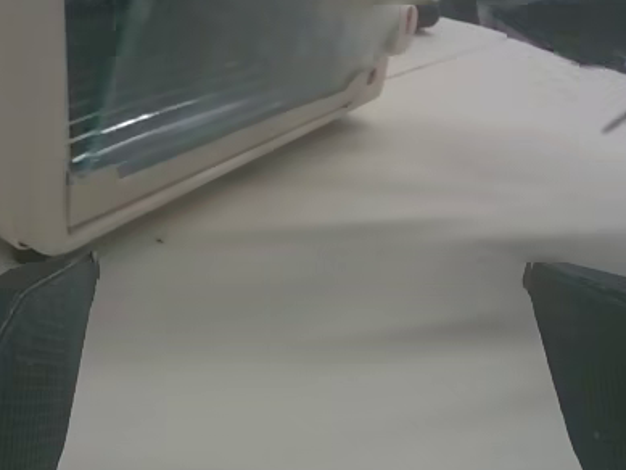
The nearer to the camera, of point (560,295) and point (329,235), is point (560,295).
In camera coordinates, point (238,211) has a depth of 333 mm.
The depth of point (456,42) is 673 mm.
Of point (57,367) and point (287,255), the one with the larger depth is point (287,255).
